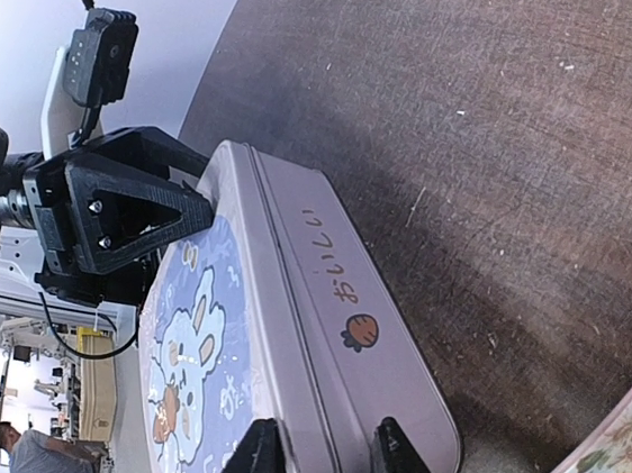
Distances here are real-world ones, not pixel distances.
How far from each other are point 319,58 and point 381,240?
0.148 meters

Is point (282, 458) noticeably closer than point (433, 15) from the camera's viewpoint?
Yes

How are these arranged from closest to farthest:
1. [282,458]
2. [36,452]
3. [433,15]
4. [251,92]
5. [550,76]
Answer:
[282,458] < [550,76] < [433,15] < [251,92] < [36,452]

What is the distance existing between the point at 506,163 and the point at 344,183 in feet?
0.298

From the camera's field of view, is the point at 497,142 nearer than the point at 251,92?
Yes

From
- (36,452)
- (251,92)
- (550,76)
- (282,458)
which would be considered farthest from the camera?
(36,452)

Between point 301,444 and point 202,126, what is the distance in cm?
42.5

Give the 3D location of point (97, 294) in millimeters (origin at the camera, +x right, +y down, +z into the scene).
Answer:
(-275, 74, 424)

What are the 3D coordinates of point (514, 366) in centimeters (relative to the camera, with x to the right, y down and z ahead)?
(6.3, 4.2, 10.6)

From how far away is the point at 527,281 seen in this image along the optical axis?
0.109 meters

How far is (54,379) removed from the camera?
294.9cm

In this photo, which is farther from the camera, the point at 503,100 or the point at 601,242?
the point at 503,100

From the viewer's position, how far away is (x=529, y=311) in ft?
0.349

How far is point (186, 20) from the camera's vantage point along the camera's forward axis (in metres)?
0.516

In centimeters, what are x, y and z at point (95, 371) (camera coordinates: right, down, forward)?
(-43.9, 26.9, 64.1)

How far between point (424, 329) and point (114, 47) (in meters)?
0.205

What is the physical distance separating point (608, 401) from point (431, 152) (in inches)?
4.56

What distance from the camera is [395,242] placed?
16.0 centimetres

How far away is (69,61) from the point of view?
0.159m

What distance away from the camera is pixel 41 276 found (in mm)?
370

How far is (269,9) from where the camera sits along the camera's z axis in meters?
0.353

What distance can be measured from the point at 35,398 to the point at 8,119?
11.744 ft

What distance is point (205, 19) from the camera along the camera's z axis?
1.728ft
